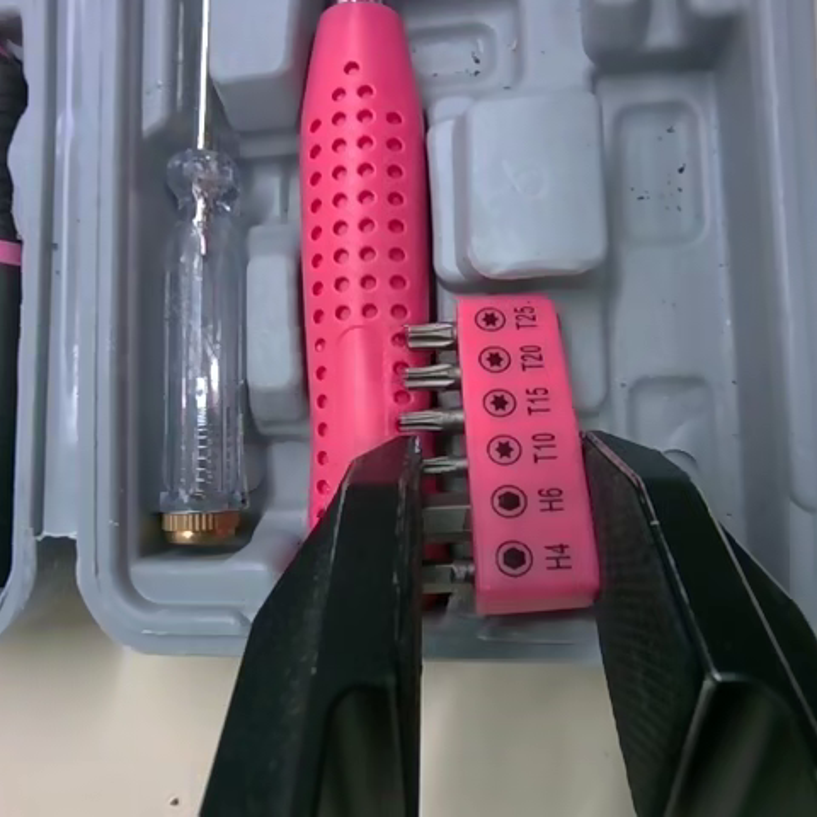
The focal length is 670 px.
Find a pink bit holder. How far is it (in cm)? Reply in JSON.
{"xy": [528, 446], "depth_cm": 9.7}
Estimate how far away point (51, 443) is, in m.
0.113
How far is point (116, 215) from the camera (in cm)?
11.5
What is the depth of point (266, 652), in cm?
6.1
